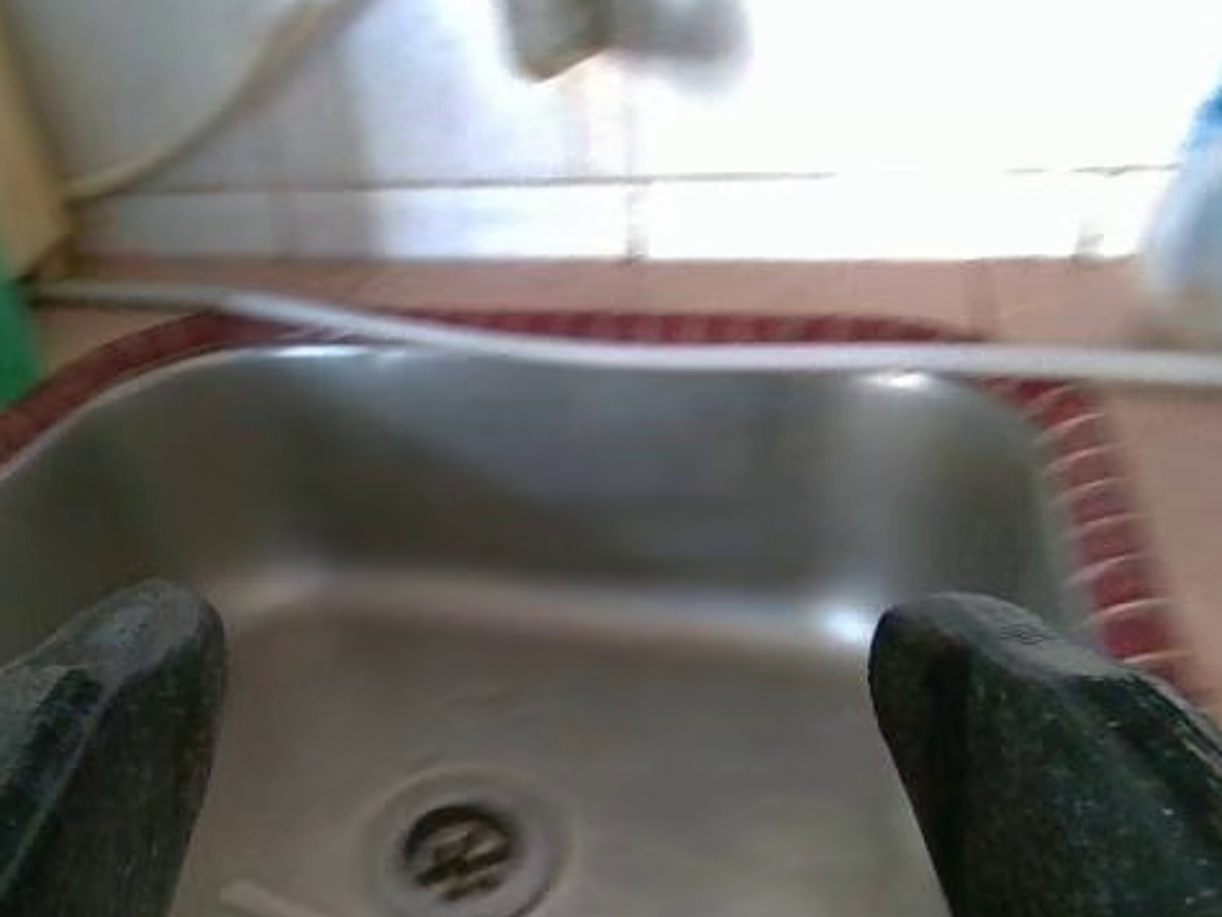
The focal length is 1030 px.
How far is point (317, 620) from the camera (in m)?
0.524
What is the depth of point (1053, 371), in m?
0.350
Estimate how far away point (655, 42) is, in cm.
43.2
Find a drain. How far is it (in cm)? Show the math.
Location: (463, 843)
Opposite edges: (378, 854), (555, 854)
Span in pixels = 555 - 378 = 177 px
Physical span: about 7.2 cm
Depth = focal length * physical span / span in pixels = 1030 * 7.2 / 177 = 41.9 cm
